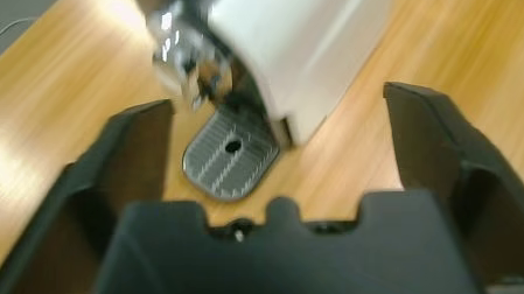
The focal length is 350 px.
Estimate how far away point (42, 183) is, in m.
0.387
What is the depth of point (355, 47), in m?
0.320
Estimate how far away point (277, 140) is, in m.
0.321
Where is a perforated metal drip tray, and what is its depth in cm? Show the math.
Pixel: (232, 151)
Edges: (200, 131), (261, 177)
Apparent span = sqrt((261 - 200)**2 + (177 - 131)**2) = 76 px
Actual span ~ 8.0 cm
Depth = focal length * actual span / apparent span = 350 * 8.0 / 76 = 36.8 cm
